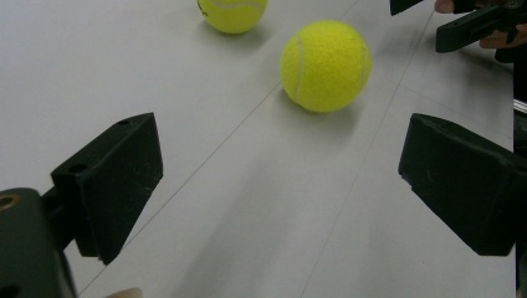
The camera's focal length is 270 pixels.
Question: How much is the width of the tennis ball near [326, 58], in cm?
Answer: 6.2cm

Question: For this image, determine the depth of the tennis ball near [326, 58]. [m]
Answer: 0.174m

